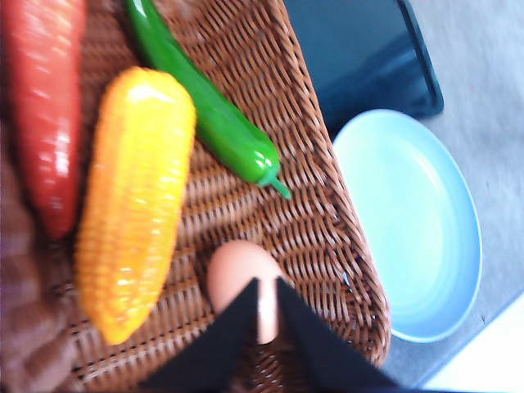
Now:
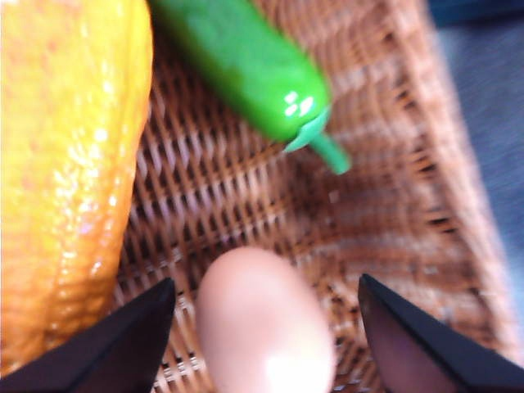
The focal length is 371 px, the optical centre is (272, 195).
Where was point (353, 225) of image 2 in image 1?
[293, 233]
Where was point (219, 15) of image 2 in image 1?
[223, 114]
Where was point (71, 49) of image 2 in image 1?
[166, 124]
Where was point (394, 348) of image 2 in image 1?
on the gripper
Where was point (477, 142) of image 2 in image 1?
hidden
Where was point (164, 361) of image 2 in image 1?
[180, 324]
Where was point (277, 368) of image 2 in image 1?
[266, 297]
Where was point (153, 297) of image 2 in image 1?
on the gripper
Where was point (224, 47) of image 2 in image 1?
[226, 130]
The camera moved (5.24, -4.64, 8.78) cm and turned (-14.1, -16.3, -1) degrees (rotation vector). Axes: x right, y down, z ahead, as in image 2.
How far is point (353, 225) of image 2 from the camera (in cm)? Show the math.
Same point in image 1: (293, 233)
Lens distortion: small
Corrected for the turn = (293, 233) rotated by (14.1, 16.3, 1) degrees = (405, 141)
Disparity in y = 141 - 225 = -84 px
Pixels from centre = 141 - 195 = -54 px
Depth = (focal length * move down - pixels from centre * move ahead) / disparity = (371 * (-4.64) - (-54) * 8.78) / (-84) = (-1721.44 - (-474.12)) / (-84) = -1247.32 / (-84) = 14.8 cm
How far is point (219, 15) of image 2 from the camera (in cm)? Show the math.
Same point in image 1: (223, 114)
Lens distortion: small
Corrected for the turn = (223, 114) rotated by (14.1, 16.3, 1) degrees = (333, 10)
Disparity in x = 333 - 219 = 114 px
Pixels from centre = 333 - 272 = 61 px
Depth = (focal length * move right - pixels from centre * move ahead) / disparity = (371 * 5.24 - 61 * 8.78) / 114 = (1944.04 - 535.58) / 114 = 1408.46 / 114 = 12.4 cm
